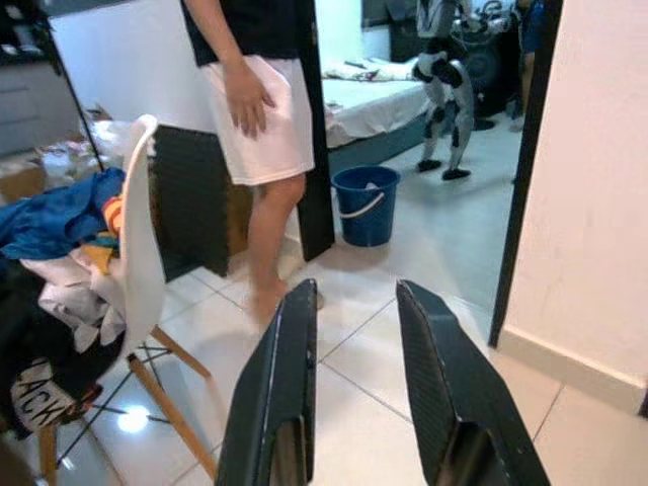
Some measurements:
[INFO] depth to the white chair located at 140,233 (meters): 0.662
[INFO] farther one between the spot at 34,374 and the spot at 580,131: spot at 580,131
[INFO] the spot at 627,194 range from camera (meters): 0.838
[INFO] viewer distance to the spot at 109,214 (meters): 0.672
